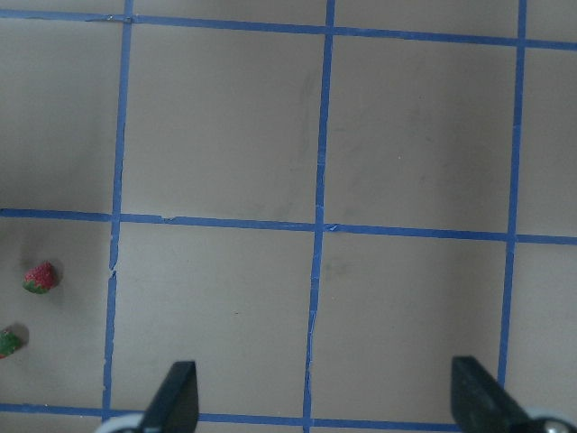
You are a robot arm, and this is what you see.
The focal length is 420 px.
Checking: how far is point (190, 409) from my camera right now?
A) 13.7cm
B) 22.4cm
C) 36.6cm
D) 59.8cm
A
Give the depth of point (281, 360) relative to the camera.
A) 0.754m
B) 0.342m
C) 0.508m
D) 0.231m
C
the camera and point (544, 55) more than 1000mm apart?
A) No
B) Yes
A
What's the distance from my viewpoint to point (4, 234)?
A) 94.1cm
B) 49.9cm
B
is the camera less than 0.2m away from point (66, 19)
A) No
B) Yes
A
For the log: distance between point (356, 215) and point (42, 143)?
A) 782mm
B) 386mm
B
